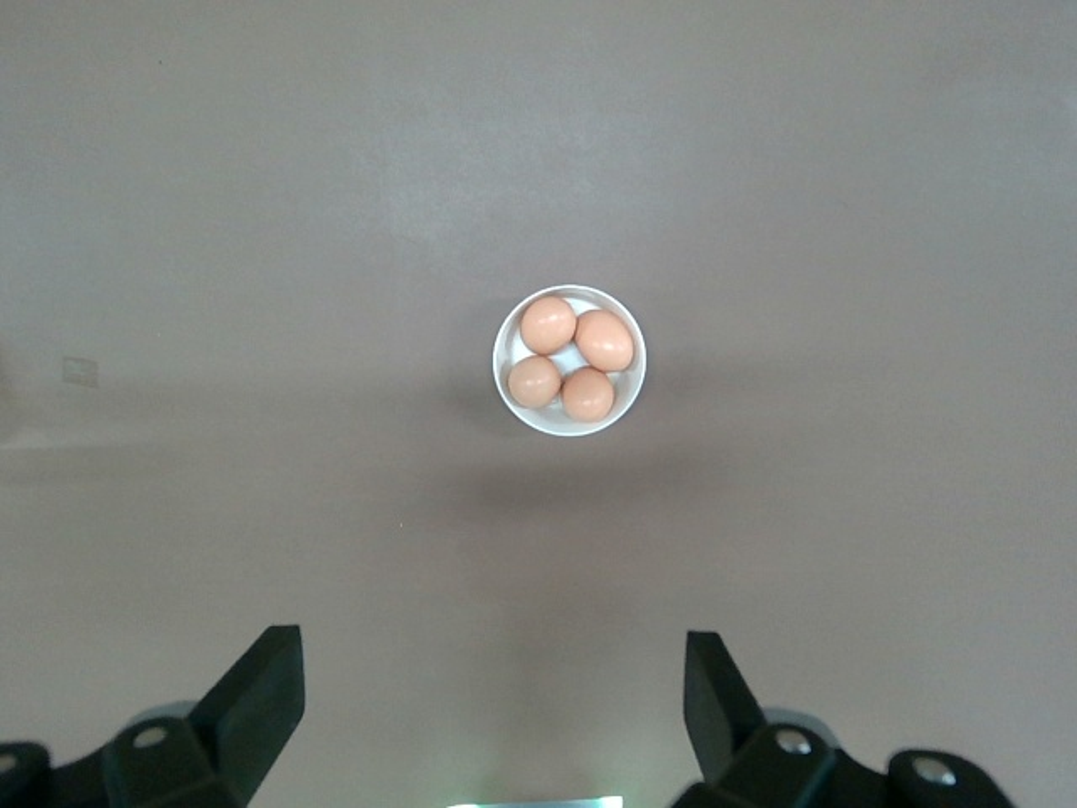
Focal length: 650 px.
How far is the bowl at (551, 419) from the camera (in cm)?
51.7
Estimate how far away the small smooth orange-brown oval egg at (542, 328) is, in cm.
50.7
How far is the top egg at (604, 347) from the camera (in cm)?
50.1
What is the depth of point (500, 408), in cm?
56.5
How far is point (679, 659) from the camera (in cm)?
62.2
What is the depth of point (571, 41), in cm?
49.9
